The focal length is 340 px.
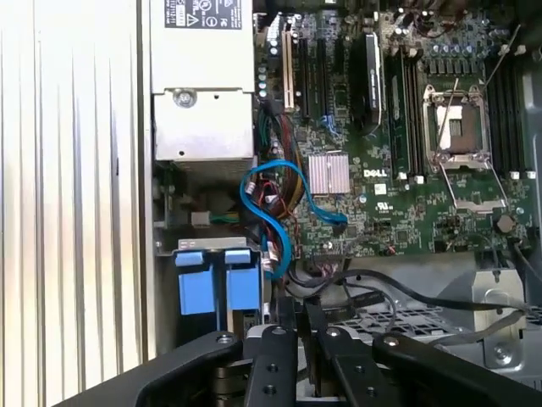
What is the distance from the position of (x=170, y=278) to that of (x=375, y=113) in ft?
0.75

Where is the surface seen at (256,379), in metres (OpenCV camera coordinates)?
(-0.004, 0.043, 0.084)

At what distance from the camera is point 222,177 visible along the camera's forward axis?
0.936 ft

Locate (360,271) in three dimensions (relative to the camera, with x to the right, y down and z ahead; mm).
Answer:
(99, 70, 367)

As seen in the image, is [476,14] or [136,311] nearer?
[136,311]

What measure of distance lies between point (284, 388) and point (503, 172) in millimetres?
408

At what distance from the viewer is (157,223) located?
0.710 ft

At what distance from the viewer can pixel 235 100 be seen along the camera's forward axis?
217mm

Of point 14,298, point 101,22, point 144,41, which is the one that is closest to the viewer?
point 144,41

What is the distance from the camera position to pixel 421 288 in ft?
1.26

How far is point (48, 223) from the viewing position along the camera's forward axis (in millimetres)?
354

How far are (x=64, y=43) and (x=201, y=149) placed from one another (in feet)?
0.93

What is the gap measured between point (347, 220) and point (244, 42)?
0.713 ft

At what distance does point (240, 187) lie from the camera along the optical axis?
0.26 metres

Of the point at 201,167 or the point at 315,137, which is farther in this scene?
the point at 315,137

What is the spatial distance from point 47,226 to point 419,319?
1.309 feet

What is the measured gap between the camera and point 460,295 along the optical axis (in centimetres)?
30.7

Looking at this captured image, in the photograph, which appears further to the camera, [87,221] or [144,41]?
[87,221]

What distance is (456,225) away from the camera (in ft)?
1.22

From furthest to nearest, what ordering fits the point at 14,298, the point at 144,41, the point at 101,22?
the point at 101,22 → the point at 14,298 → the point at 144,41

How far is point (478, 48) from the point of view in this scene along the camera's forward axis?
1.289 feet

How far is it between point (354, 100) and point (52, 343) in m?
0.41

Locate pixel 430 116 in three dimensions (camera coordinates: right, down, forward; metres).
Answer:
(0.185, -0.105, 0.384)
